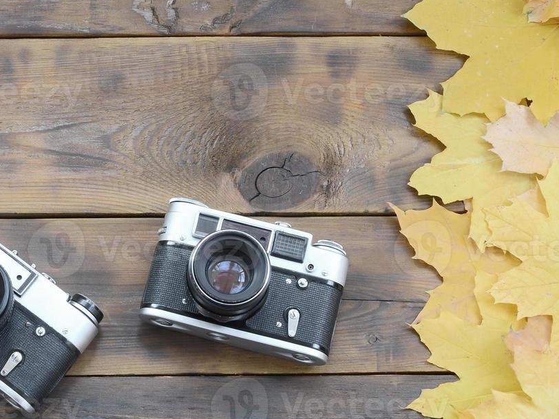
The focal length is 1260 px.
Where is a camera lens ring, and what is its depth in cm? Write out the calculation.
Location: (230, 266)
Edge pixels: (226, 320), (230, 229)
Size in pixels = √((230 - 226)² + (320 - 229)²) = 91 px
Actual size ≈ 6.4 cm
Distance = focal length × actual size / size in pixels = 1260 × 6.4 / 91 = 88.6 cm
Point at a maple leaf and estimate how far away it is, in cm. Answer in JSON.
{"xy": [497, 49], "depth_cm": 96.3}
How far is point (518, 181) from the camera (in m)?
0.945
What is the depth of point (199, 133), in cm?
97.2
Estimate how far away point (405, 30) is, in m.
0.994
